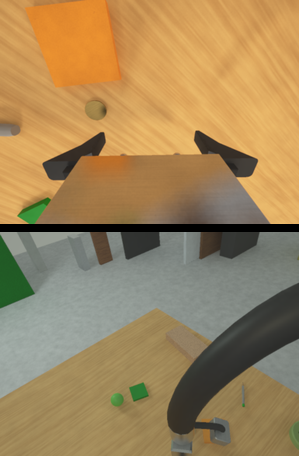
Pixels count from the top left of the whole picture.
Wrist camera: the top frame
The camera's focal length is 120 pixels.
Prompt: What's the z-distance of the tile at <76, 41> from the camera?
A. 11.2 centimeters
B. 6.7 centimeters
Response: A. 11.2 centimeters

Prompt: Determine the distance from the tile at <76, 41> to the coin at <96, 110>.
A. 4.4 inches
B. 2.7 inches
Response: B. 2.7 inches

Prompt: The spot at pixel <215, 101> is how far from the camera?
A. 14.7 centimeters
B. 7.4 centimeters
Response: A. 14.7 centimeters

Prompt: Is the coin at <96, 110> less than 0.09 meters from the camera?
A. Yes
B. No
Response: B. No

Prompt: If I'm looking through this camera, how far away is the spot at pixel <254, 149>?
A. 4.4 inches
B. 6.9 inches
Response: B. 6.9 inches

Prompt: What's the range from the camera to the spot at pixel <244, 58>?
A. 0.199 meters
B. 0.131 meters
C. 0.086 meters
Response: B. 0.131 meters

